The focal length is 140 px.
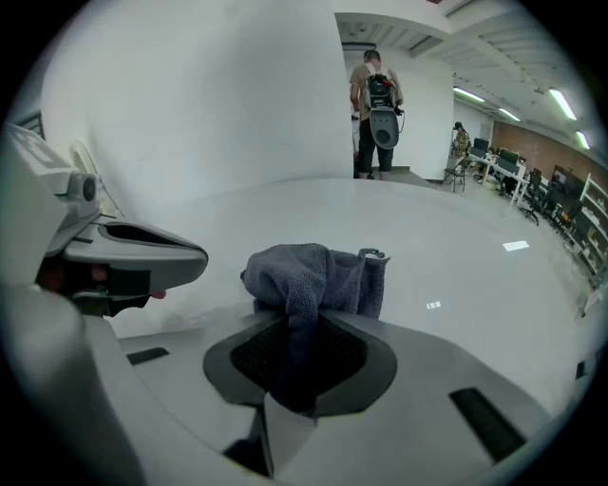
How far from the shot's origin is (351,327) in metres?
0.070

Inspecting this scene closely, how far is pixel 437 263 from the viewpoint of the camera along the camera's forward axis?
131 mm

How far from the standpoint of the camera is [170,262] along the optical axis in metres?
0.073

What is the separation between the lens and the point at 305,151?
34.6cm

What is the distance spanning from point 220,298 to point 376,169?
2.831 m

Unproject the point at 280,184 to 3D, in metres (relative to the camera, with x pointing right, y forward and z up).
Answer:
(-0.065, 0.390, 0.162)

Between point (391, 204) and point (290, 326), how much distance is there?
25.4 cm

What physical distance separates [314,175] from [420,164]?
3496mm

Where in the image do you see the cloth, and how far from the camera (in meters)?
(310, 277), 0.094 meters

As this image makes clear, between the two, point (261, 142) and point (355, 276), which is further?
point (261, 142)

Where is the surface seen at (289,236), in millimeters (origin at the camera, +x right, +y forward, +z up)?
(-21, 210, 7)

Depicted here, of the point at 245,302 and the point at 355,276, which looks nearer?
the point at 355,276

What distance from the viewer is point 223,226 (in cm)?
27.0

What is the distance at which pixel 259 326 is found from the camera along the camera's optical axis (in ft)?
0.237

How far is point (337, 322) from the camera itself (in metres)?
0.077

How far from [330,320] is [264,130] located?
16.95 inches

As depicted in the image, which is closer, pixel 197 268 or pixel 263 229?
pixel 197 268

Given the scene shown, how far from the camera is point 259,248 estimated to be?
20.1 cm
